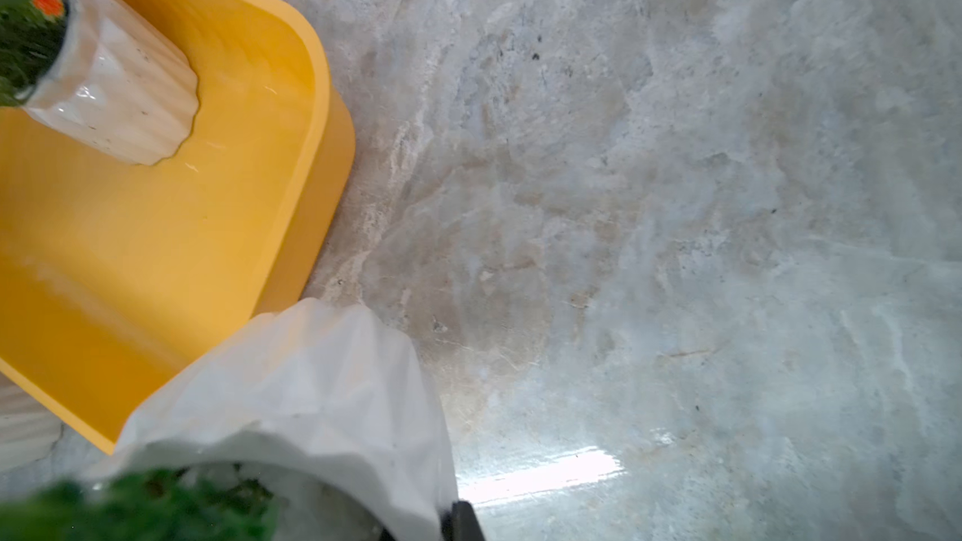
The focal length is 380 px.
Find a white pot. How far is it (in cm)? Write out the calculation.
Pixel: (116, 95)
Opposite edges: (79, 140), (138, 15)
Size in the image = √((138 − 79)² + (140 − 15)²) = 138 px
Physical size ≈ 8.9 cm
Depth = focal length × physical size ÷ size in the image = 380 × 8.9 ÷ 138 = 24.5 cm
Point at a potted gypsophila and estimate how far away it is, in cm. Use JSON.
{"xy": [29, 38], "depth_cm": 21.3}
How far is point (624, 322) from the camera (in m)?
0.244
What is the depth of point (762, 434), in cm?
22.6
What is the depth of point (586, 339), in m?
0.248
